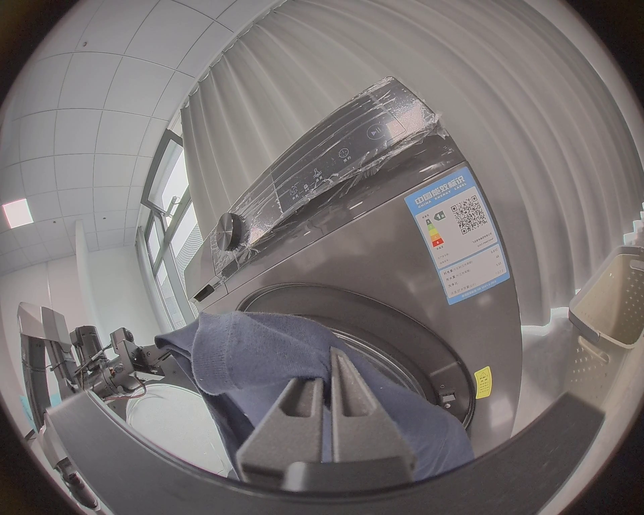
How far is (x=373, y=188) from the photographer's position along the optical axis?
0.508ft

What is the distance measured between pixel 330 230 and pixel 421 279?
10.2 cm

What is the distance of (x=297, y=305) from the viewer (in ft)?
0.76

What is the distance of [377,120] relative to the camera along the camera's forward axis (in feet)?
0.45

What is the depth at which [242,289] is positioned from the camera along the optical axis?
268 mm

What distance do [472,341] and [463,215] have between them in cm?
12.8

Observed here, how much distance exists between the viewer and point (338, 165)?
0.523ft

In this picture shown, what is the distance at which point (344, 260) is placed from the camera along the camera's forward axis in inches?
7.15

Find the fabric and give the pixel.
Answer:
[262, 348]

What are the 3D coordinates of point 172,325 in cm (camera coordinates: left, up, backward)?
(245.3, -112.0, -218.1)

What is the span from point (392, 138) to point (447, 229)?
0.09m

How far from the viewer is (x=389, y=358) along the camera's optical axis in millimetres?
185

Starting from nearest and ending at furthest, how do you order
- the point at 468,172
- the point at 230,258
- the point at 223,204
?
1. the point at 468,172
2. the point at 230,258
3. the point at 223,204

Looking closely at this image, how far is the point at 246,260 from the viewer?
0.24 metres

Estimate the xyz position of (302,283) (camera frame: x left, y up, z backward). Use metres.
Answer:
(0.024, -0.032, -0.210)

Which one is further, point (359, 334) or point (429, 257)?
point (359, 334)

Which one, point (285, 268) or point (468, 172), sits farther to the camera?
point (285, 268)

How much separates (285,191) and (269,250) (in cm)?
7.7
